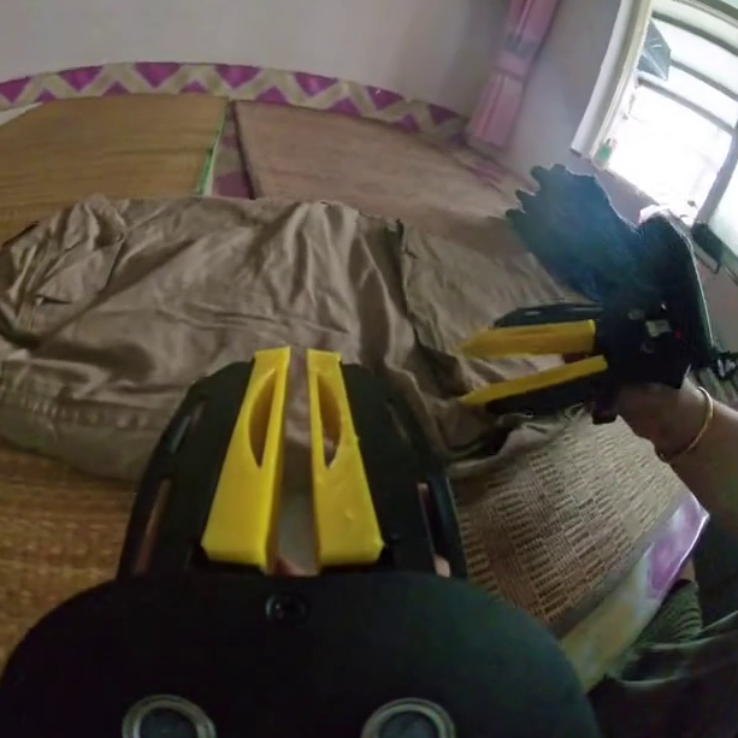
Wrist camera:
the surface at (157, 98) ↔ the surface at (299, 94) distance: 75 centimeters
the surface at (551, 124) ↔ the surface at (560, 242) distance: 138 centimeters
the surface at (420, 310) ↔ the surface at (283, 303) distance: 15 centimeters
